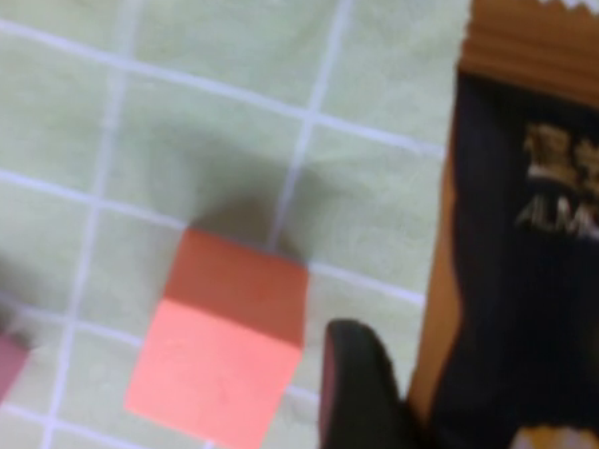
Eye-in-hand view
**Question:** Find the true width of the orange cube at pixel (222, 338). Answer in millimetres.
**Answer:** I'd put it at 34 millimetres.

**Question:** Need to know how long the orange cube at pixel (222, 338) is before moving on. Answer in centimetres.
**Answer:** Maybe 4.8 centimetres.

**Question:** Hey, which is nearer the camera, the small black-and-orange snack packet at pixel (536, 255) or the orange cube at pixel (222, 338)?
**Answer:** The small black-and-orange snack packet is nearer the lens.

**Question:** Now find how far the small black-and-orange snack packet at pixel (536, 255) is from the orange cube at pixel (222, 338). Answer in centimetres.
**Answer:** Best guess: 10.6 centimetres.

